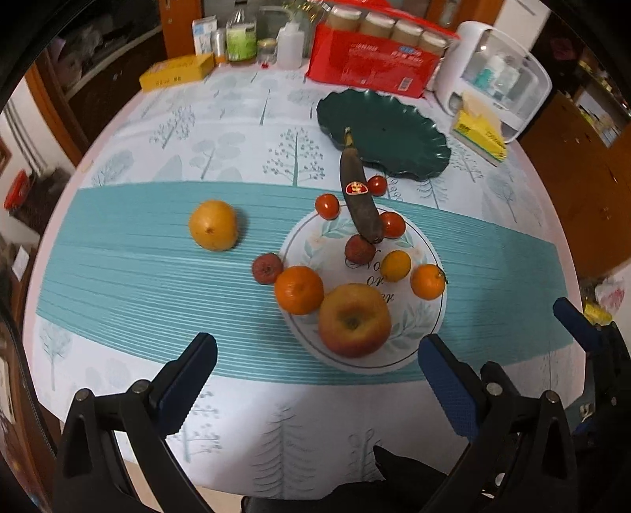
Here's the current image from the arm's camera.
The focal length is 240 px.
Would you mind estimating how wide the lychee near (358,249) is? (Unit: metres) 0.033
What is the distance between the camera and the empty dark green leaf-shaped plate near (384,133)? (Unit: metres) 0.356
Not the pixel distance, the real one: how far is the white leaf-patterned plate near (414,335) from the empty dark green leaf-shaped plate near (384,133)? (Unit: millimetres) 322
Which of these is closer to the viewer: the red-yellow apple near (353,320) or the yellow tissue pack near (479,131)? red-yellow apple
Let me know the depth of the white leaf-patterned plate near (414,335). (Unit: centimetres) 24.6
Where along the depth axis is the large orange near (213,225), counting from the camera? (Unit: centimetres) 21.7
